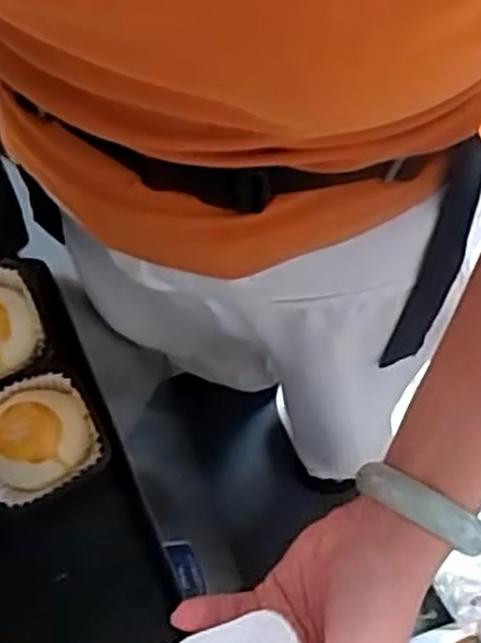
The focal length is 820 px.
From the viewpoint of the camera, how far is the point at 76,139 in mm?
390

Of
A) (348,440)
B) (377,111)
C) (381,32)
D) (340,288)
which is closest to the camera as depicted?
(381,32)

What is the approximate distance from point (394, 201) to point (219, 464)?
945 millimetres

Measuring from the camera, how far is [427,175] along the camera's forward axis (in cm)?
39.4

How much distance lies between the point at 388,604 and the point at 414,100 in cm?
18.5

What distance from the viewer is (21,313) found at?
0.524m

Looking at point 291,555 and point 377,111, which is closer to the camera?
point 377,111

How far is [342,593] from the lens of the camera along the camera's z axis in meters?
0.315

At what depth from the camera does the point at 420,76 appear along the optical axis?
22.7 cm

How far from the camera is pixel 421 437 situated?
0.336 m

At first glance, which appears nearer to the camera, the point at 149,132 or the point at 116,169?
the point at 149,132

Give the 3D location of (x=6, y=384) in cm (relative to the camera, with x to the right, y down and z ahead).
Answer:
(-13.8, 3.8, 51.5)

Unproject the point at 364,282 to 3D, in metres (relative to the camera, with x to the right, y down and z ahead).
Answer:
(0.072, -0.023, 0.470)

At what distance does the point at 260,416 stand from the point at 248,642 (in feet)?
3.463

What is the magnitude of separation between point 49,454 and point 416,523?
242 millimetres

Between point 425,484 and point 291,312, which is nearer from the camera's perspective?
point 425,484

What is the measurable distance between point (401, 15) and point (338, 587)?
0.213 meters

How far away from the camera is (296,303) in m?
0.485

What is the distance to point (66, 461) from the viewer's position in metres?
0.498

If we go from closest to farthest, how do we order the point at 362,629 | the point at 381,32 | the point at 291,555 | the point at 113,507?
the point at 381,32 → the point at 362,629 → the point at 291,555 → the point at 113,507

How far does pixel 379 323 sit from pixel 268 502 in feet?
2.779

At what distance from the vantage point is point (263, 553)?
1277 mm

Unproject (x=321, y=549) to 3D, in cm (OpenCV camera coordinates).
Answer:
(3.5, 9.5, 34.2)
